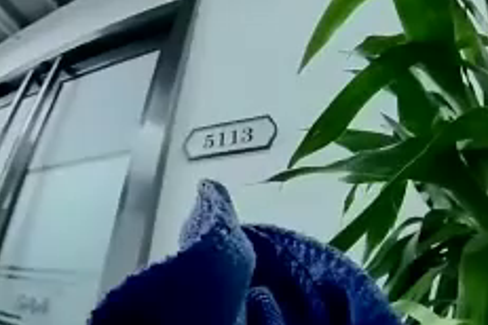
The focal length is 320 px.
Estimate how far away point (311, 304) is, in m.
0.105
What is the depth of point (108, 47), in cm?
147.4
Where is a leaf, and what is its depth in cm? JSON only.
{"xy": [345, 3], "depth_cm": 37.6}
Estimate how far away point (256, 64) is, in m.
0.944
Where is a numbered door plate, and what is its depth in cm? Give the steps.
Pixel: (250, 134)
Endpoints: (184, 146), (276, 130)
Span in pixels = sqrt((276 - 184)^2 + (146 - 130)^2) = 93 px
Real span ≈ 26.0 cm
Distance = focal length * real span / span in pixels = 320 * 26.0 / 93 = 89.5 cm
